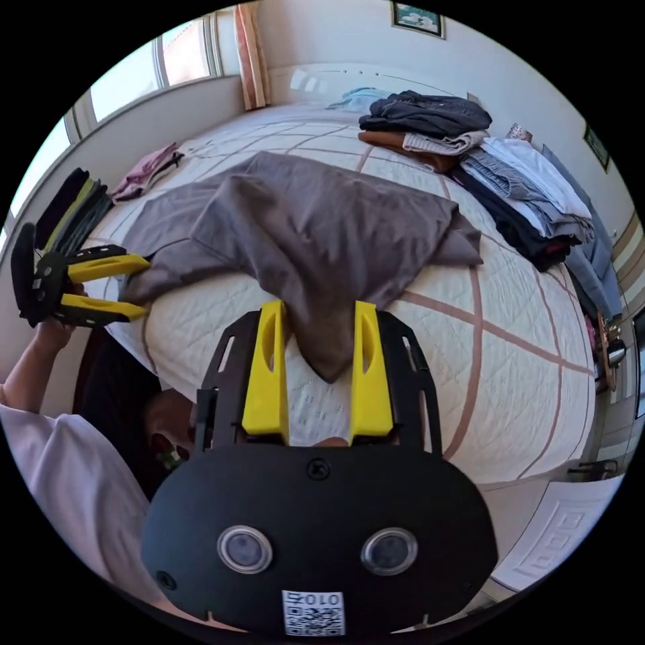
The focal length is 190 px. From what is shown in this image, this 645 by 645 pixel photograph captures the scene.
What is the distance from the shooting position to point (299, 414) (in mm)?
141

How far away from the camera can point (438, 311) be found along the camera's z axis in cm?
16.8

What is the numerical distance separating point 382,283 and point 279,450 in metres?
0.168

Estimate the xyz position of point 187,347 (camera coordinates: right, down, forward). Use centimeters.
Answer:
(-13.1, 1.7, 15.2)

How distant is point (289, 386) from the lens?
0.484ft

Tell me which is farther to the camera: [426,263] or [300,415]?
[426,263]

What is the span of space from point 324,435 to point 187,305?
0.612 feet

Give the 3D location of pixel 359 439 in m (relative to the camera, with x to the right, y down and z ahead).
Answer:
(0.013, 0.041, 0.062)

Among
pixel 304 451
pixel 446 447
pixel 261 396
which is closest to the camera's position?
pixel 304 451

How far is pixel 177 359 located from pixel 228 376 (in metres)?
0.126

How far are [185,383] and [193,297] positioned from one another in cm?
9.1

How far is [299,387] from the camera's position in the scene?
0.484ft

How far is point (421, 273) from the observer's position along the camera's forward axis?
185 mm

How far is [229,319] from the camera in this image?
166 mm

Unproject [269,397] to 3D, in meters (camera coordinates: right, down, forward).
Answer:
(-0.021, 0.026, 0.068)

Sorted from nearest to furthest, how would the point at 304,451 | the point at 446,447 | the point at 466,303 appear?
the point at 304,451, the point at 446,447, the point at 466,303

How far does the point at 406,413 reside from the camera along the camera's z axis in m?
0.064

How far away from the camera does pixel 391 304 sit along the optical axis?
0.574 feet

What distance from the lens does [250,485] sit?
3.9 centimetres

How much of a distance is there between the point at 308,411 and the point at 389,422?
0.094 m

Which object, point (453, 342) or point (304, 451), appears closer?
point (304, 451)

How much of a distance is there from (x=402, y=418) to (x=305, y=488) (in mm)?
42

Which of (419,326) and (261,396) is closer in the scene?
(261,396)
